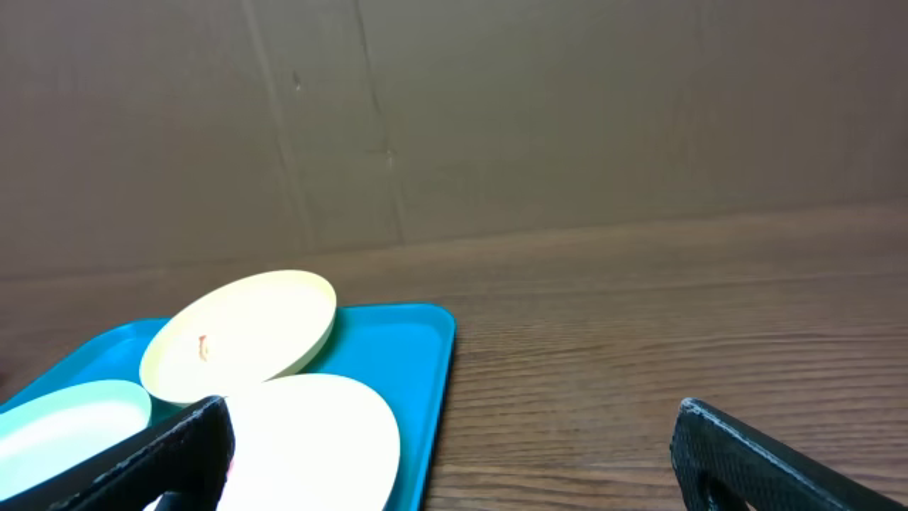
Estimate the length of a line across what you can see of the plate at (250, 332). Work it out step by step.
Actual size ≈ 18.3 cm
Edge pixels: (139, 370), (336, 302)
Size in the image = √((336 − 139)² + (370 − 302)²) = 208 px
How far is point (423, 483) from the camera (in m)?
0.288
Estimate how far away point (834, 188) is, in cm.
52.9
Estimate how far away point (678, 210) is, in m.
0.570
